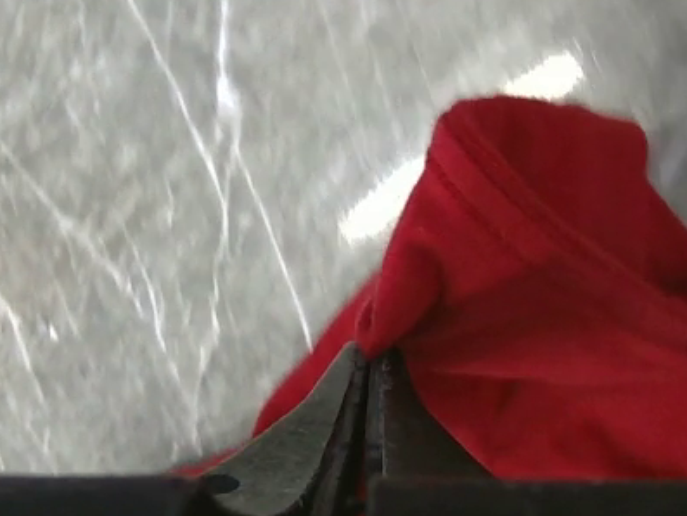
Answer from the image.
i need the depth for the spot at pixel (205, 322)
~0.356 metres

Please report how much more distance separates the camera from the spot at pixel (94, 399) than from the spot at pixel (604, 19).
~0.245 metres

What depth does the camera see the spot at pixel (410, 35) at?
~0.237 metres

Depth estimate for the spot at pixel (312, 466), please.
~0.081 metres

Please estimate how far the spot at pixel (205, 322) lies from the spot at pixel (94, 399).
~0.138 metres

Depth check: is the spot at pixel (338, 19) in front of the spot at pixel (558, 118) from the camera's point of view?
no

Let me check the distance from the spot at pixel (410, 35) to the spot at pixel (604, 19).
~0.067 metres

